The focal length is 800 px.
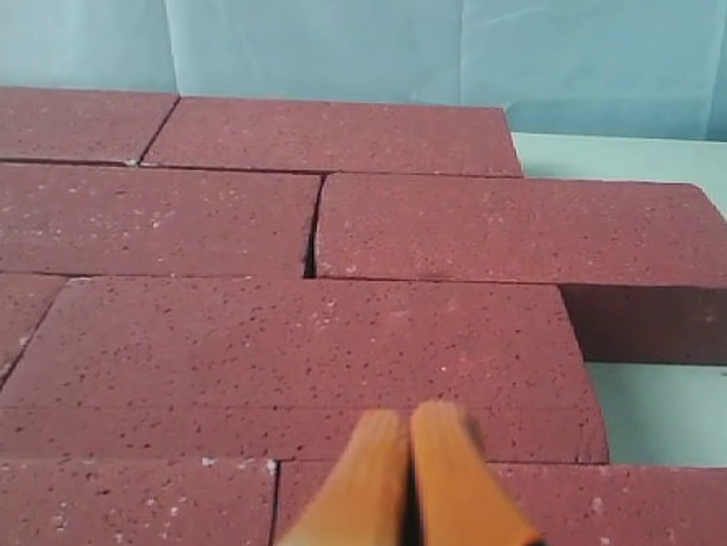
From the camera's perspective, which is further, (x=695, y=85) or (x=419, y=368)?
(x=695, y=85)

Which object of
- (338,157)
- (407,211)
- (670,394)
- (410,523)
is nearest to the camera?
(410,523)

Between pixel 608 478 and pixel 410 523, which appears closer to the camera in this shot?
pixel 410 523

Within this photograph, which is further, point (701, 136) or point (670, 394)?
point (701, 136)

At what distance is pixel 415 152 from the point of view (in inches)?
20.61

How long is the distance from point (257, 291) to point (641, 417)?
0.20m

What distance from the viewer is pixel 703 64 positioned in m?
0.66

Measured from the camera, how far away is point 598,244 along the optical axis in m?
0.43

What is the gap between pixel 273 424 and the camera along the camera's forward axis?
31.4 centimetres

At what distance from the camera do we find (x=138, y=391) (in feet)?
1.08

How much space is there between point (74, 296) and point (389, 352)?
14.9cm

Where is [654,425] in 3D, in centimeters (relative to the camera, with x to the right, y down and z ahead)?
(14.1, 7.4, 38.6)

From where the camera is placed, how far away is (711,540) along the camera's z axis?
0.886 ft

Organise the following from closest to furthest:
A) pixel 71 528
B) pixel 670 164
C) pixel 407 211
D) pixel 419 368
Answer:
1. pixel 71 528
2. pixel 419 368
3. pixel 407 211
4. pixel 670 164

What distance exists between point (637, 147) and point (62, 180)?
0.44 metres

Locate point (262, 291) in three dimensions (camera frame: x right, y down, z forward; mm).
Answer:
(-48, 9, 387)

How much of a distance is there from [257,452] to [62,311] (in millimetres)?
129

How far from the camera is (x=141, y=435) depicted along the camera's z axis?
30.9 cm

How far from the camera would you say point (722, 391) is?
1.339 feet

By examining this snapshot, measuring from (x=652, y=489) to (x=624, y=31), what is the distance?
0.47 meters

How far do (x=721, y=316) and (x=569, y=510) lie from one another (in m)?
0.18

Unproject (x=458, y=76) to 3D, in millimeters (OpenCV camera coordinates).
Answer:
(82, -170, 686)

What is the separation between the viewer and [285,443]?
1.000ft
